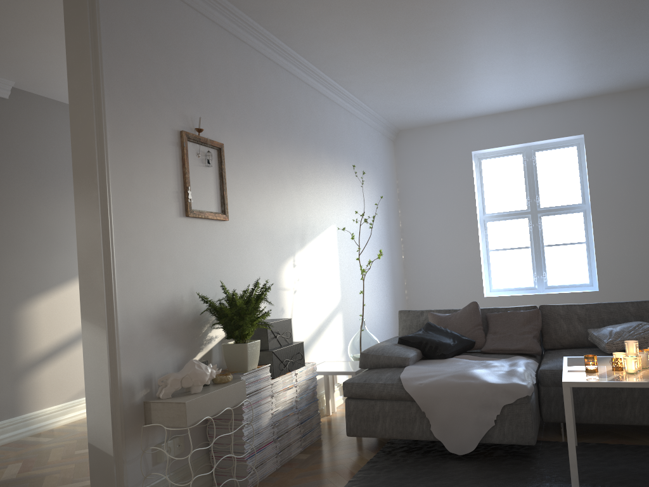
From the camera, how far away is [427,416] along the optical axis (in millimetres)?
3193

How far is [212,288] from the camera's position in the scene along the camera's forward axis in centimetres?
319

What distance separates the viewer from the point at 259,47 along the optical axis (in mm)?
3914

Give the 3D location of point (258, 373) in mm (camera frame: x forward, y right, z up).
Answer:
(3082, -360, -666)

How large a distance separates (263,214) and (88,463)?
194 centimetres

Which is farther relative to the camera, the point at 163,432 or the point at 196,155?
the point at 196,155

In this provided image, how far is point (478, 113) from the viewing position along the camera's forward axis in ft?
21.1

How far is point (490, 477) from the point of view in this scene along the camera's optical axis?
2.82 m

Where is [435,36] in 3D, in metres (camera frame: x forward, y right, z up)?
(4.19, 0.82, 1.61)

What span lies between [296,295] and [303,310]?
0.15m

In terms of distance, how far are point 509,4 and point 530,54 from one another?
41.3 inches

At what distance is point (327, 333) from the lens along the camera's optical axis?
4632 mm

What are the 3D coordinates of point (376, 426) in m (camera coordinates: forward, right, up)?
(3.31, 0.31, -1.03)

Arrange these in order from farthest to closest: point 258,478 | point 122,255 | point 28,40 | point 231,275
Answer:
1. point 28,40
2. point 231,275
3. point 258,478
4. point 122,255

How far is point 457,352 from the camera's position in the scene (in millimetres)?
3847

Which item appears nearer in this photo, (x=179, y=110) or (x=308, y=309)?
(x=179, y=110)

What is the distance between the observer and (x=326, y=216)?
15.8 ft

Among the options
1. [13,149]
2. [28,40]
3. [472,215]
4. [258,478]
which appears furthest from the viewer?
[472,215]

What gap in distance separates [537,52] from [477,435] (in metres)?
3.24

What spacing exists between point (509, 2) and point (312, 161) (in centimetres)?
185

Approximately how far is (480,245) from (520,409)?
3.82 m

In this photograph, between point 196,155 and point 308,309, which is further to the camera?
point 308,309

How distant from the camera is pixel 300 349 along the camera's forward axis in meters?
3.60
